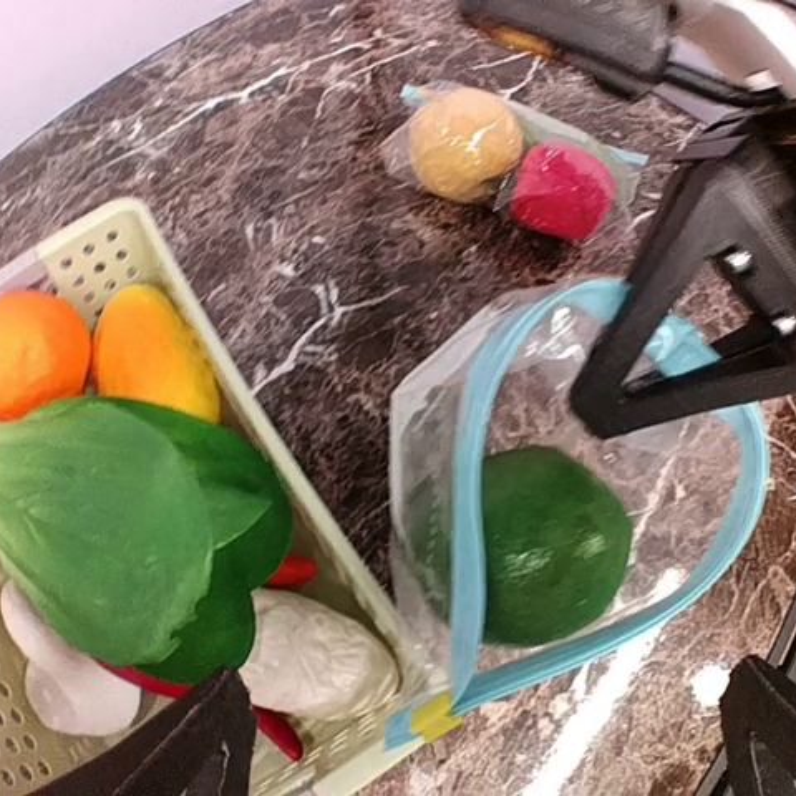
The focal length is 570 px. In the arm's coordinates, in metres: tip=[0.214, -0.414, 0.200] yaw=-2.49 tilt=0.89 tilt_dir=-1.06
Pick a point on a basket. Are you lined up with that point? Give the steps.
Basket: at (113, 249)
Spot straight below the gripper: (456, 689)
Gap right in the picture: about -0.183 m
Gap up in the picture: about 0.200 m
Picture right, in the arm's axes = (cos(yaw), sin(yaw)) = (cos(-2.49), sin(-2.49)) = (-0.795, -0.606)
Picture up, in the arm's axes = (-sin(yaw), cos(yaw)) = (0.606, -0.795)
Move = gap right * picture right + gap up * picture up = -0.183 * (-0.795, -0.606) + 0.200 * (0.606, -0.795) = (0.267, -0.048) m
New position = tip + move = (0.214, -0.414) + (0.267, -0.048) = (0.481, -0.462) m
Distance to move = sqrt(0.267^2 + (-0.048)^2) = 0.271 m
Lined up (within 0.02 m)? 0.271 >= 0.02, so no
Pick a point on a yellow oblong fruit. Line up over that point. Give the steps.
Yellow oblong fruit: at (150, 360)
Spot straight below the gripper: (456, 689)
Gap right in the picture: about -0.141 m
Gap up in the picture: about 0.135 m
Picture right, in the arm's axes = (cos(yaw), sin(yaw)) = (cos(-2.49), sin(-2.49)) = (-0.795, -0.606)
Picture up, in the arm's axes = (-sin(yaw), cos(yaw)) = (0.606, -0.795)
Move = gap right * picture right + gap up * picture up = -0.141 * (-0.795, -0.606) + 0.135 * (0.606, -0.795) = (0.194, -0.022) m
New position = tip + move = (0.214, -0.414) + (0.194, -0.022) = (0.408, -0.436) m
Distance to move = sqrt(0.194^2 + (-0.022)^2) = 0.195 m
Lined up before moving (within 0.02 m)? 0.195 >= 0.02, so no
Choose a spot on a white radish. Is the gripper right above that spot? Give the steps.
White radish: at (77, 697)
Spot straight below the gripper: (456, 689)
Gap right in the picture: about -0.177 m
Gap up in the picture: about -0.029 m
Picture right, in the arm's axes = (cos(yaw), sin(yaw)) = (cos(-2.49), sin(-2.49)) = (-0.795, -0.606)
Picture up, in the arm's axes = (-sin(yaw), cos(yaw)) = (0.606, -0.795)
Move = gap right * picture right + gap up * picture up = -0.177 * (-0.795, -0.606) + (-0.029) * (0.606, -0.795) = (0.123, 0.130) m
New position = tip + move = (0.214, -0.414) + (0.123, 0.130) = (0.337, -0.284) m
Distance to move = sqrt(0.123^2 + 0.130^2) = 0.179 m
Lined up (within 0.02 m)? 0.179 >= 0.02, so no
